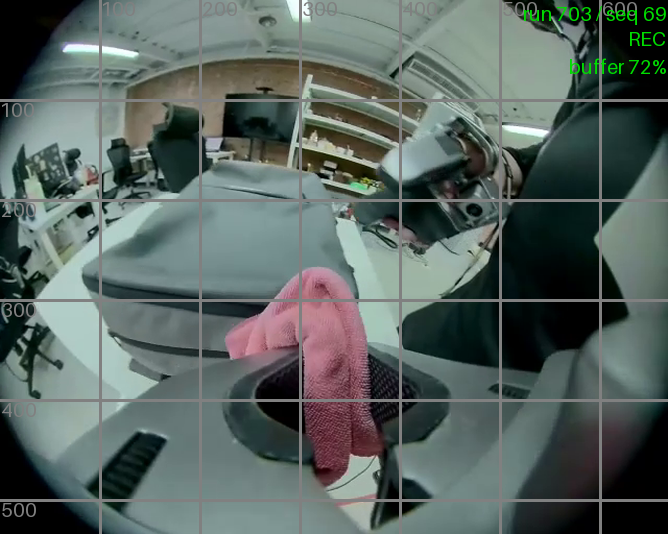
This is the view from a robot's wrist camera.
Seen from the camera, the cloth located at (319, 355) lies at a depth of 2.8 inches.
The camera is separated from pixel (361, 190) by 91.7 inches.
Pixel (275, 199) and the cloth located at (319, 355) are 10.4 inches apart.
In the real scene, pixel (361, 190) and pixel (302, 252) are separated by 99.1 inches, point to point.
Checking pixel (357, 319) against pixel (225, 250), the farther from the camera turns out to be pixel (225, 250).
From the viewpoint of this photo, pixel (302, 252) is 6.3 inches away.
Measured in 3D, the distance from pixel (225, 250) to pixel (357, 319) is 5.5 inches.
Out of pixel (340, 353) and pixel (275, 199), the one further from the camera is pixel (275, 199).
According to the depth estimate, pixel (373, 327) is 10.1 inches from the camera.
